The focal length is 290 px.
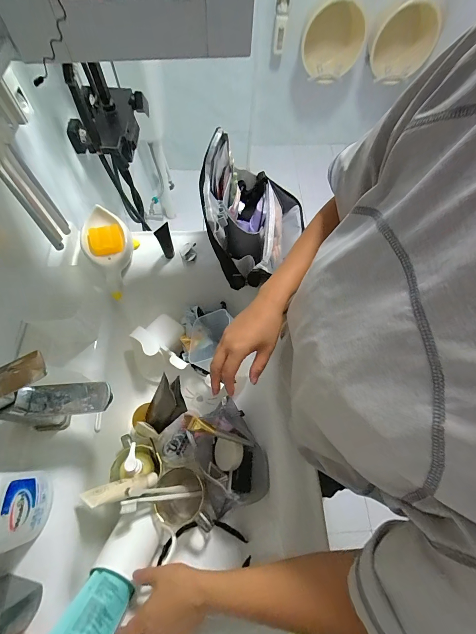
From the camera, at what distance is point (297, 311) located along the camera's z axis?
32.8cm

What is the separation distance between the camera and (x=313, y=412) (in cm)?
28.9

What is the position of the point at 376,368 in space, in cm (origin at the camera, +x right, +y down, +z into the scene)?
(10.6, 4.0, 22.1)

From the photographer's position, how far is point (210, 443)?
0.60 meters

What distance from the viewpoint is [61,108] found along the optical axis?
2.307 ft

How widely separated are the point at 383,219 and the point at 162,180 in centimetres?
177.9

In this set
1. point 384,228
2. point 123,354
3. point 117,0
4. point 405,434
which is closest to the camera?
point 405,434

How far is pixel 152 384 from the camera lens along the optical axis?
0.65m

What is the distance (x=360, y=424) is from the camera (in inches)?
9.05

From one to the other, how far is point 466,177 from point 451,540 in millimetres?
242

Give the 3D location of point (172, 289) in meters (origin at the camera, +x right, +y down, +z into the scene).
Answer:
(-0.148, -0.061, 0.648)

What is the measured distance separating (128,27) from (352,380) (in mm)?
483

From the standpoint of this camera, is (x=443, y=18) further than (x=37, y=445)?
Yes

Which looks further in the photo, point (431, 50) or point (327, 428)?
point (431, 50)

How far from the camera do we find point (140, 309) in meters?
0.64

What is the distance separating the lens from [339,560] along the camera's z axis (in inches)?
12.85

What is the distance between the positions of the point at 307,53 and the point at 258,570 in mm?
2096

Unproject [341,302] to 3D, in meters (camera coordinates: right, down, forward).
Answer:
(0.094, -0.013, 0.262)

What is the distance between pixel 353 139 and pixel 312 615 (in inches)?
109.28

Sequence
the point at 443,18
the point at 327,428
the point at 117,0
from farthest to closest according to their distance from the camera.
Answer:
the point at 443,18
the point at 117,0
the point at 327,428

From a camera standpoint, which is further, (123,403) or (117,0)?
(123,403)

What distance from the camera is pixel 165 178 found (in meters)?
1.75

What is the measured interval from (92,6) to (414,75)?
83.13 inches
